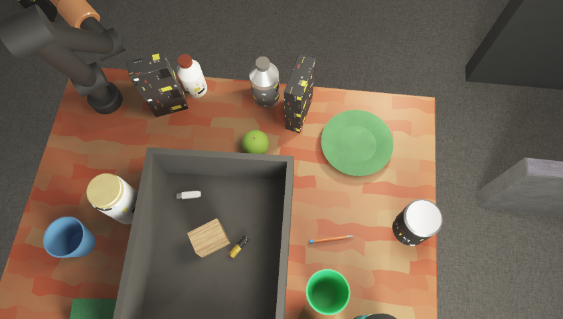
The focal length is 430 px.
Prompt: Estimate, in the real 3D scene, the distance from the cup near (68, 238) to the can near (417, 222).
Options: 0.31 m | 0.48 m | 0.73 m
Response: 0.73 m

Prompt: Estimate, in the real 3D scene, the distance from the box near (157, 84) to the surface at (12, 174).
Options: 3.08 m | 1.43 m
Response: 1.43 m

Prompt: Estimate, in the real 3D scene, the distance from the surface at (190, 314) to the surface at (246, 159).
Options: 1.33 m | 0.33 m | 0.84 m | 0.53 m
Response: 0.33 m

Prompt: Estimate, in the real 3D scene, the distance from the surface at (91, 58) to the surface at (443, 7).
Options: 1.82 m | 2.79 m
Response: 1.82 m

